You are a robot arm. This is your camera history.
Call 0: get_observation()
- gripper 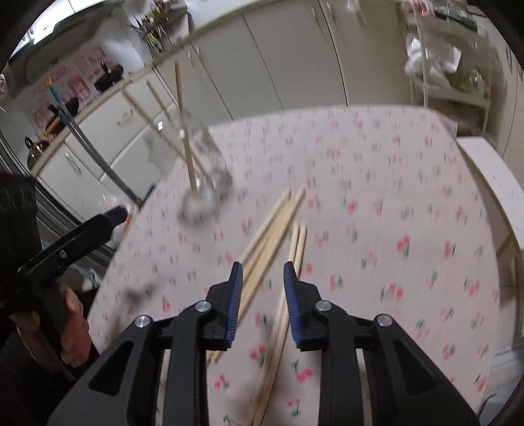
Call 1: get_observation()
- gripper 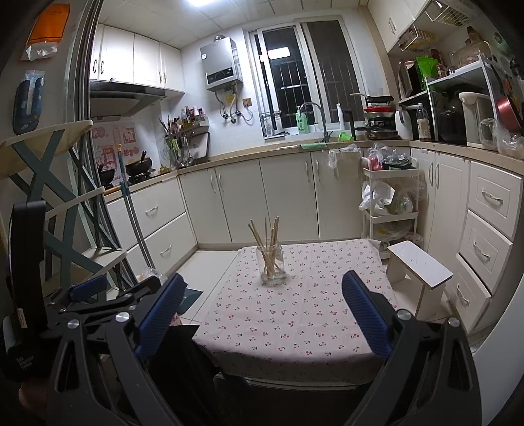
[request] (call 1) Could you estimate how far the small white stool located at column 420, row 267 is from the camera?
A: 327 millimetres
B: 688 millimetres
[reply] B
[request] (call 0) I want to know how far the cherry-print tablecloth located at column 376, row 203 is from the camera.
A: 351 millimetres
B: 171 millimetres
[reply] B
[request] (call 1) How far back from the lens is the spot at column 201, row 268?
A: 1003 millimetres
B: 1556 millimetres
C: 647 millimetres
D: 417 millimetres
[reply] B
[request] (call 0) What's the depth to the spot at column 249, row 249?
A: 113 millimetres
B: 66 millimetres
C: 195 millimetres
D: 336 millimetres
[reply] C
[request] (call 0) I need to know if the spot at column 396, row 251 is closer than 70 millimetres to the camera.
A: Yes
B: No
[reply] B
